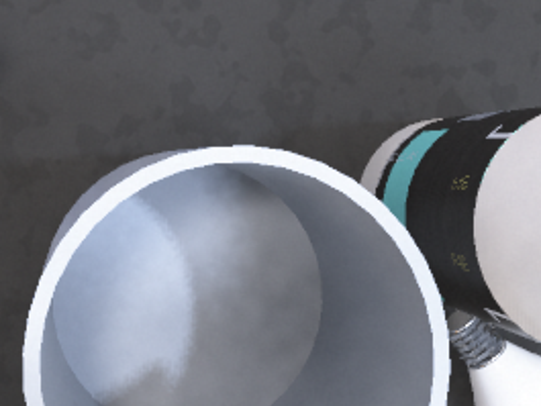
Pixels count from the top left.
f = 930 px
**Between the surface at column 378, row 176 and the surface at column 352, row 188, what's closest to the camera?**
surface at column 352, row 188

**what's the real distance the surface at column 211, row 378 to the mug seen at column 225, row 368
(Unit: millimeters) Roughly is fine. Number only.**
5

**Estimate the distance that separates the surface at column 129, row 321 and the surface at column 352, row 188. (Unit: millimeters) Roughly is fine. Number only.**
95

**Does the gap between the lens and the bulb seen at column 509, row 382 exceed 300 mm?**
no

